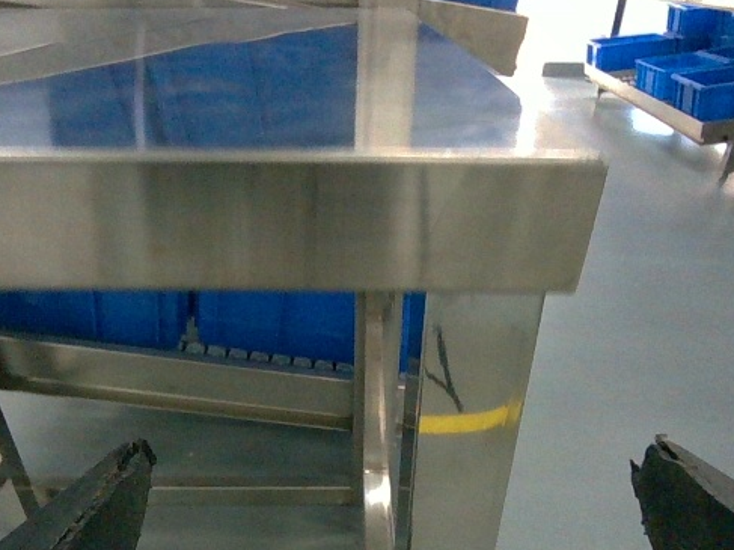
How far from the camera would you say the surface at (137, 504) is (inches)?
around 4 in

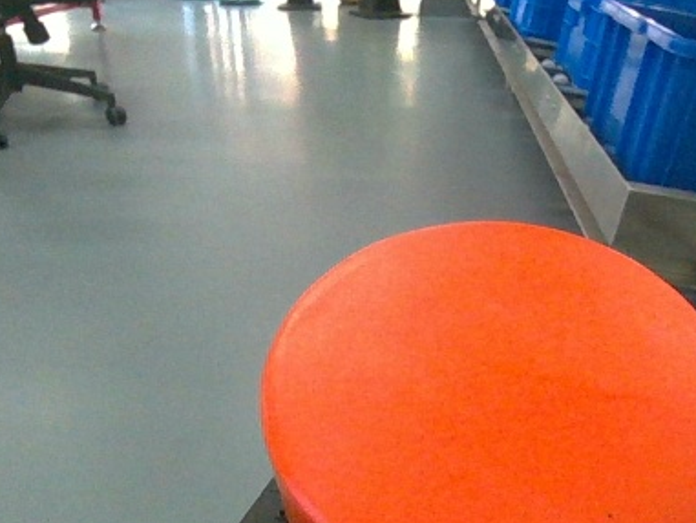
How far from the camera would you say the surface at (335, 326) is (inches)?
around 3 in

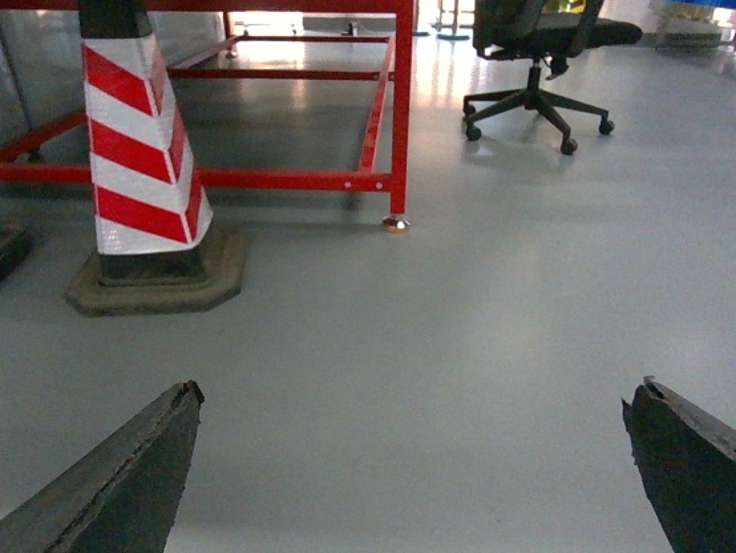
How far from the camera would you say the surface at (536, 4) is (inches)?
around 74 in

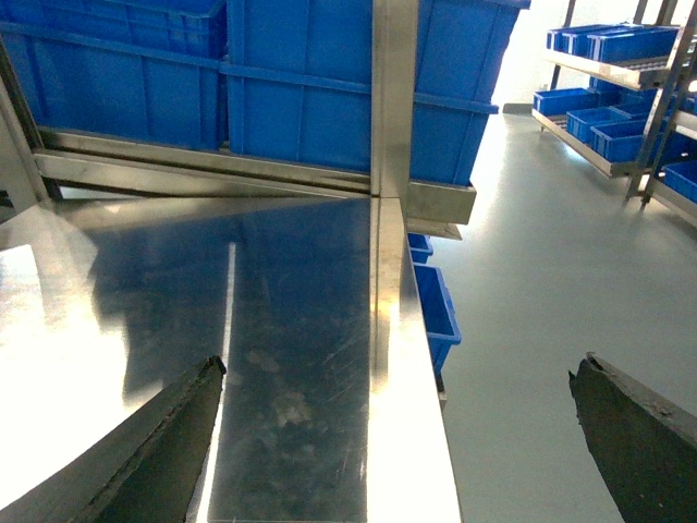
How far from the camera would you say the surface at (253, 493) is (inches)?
around 12 in

